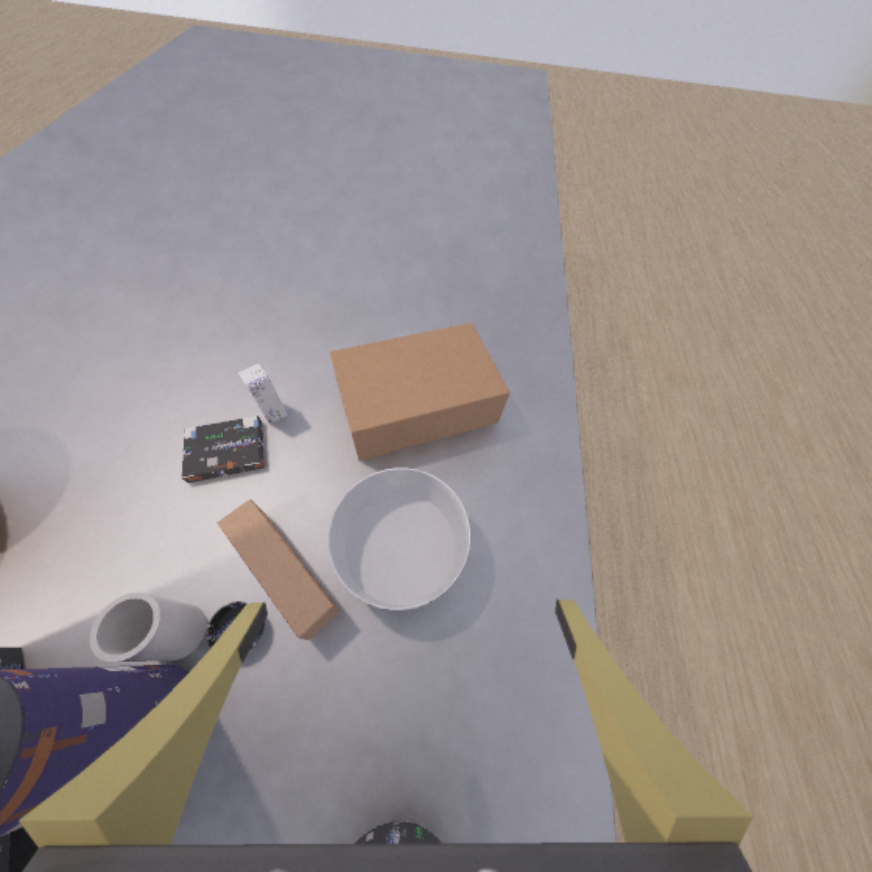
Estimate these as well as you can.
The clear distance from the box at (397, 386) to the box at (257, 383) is 5.0 cm.
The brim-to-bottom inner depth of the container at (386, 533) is 3.7 cm.
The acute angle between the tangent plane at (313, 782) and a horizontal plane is 0°.
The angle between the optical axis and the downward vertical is 30°.
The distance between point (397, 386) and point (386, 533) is 11.8 cm.
